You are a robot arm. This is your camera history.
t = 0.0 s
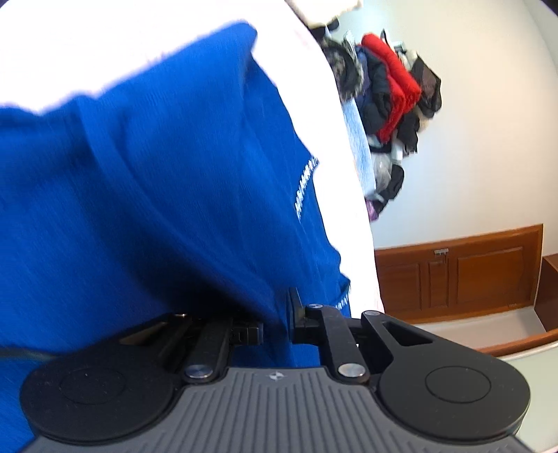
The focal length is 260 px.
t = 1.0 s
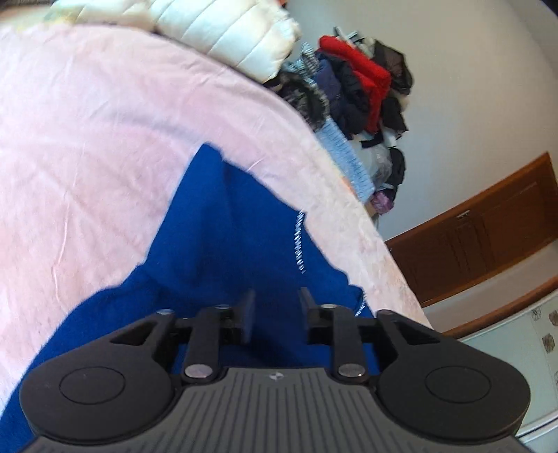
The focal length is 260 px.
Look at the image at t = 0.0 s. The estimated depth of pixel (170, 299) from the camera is 10 cm.
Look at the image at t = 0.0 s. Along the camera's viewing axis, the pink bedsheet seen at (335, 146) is 38 cm out.
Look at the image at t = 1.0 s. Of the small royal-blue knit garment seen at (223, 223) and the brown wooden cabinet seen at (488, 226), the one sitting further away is the brown wooden cabinet.
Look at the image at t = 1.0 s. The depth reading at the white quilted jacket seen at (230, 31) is 35 cm.
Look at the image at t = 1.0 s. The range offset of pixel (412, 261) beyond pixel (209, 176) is 190 cm.
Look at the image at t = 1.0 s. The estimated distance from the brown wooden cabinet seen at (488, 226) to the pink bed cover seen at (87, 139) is 254 cm.
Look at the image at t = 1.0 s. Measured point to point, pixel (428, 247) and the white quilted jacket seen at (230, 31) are 226 cm apart.
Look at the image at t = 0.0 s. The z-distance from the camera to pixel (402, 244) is 204 cm.
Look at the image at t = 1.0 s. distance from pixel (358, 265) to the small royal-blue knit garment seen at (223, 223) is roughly 30 cm
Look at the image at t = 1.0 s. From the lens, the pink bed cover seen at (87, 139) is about 17 cm away.
